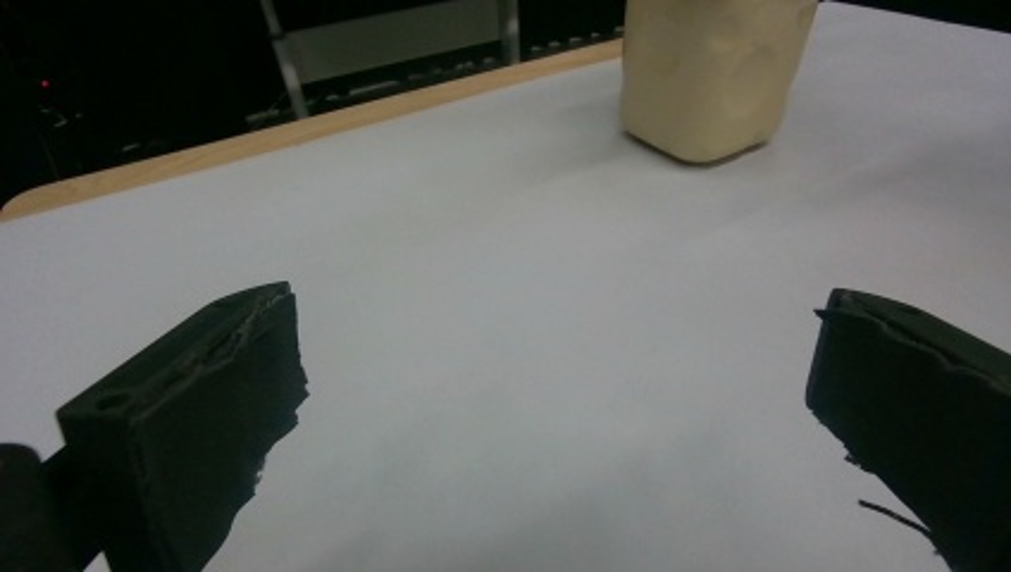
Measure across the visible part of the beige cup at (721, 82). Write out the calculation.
True span ≈ 9.7 cm
Edges: (623, 82), (792, 82)
Span in the image = 792 - 623 = 169 px
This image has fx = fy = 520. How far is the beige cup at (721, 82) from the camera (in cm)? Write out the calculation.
Depth = focal length * true span / span in the image = 520 * 9.7 / 169 = 29.8 cm
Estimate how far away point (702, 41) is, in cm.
26.8
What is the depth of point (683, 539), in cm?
15.3
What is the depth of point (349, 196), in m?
0.312
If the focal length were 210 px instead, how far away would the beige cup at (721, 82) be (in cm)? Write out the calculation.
Depth = focal length * true span / span in the image = 210 * 9.7 / 169 = 12.1 cm
